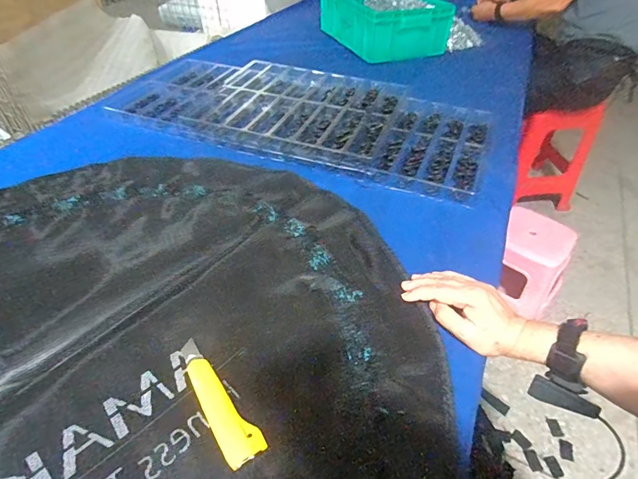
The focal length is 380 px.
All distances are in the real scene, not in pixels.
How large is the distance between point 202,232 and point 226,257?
0.078 m

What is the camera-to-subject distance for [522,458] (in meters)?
1.042

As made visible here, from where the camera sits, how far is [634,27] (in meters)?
1.303

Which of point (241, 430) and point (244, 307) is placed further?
point (244, 307)

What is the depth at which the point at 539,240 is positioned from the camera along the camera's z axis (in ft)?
4.350

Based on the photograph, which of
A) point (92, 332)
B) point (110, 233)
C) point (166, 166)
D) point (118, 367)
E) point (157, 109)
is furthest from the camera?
point (157, 109)

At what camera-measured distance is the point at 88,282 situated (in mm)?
583

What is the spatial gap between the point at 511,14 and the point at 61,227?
1.670 metres

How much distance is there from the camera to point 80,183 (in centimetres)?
73.6

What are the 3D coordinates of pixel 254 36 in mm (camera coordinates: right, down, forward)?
(-226, -710, 1338)

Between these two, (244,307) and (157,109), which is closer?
(244,307)

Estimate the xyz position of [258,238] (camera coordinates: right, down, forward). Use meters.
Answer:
(-0.098, -0.001, 0.623)

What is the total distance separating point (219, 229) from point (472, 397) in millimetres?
455

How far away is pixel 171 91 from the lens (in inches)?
40.51

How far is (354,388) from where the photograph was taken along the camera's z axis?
44.7 centimetres

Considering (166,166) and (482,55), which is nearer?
(166,166)

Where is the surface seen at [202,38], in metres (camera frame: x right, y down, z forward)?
(-0.671, -1.159, 2.212)

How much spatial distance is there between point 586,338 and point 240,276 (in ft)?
1.461

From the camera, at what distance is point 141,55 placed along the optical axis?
7.157ft

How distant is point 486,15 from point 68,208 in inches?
62.61

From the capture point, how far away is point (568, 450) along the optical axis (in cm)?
105.5

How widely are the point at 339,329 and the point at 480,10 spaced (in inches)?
62.67

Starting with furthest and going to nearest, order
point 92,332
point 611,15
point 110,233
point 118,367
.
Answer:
1. point 611,15
2. point 110,233
3. point 92,332
4. point 118,367
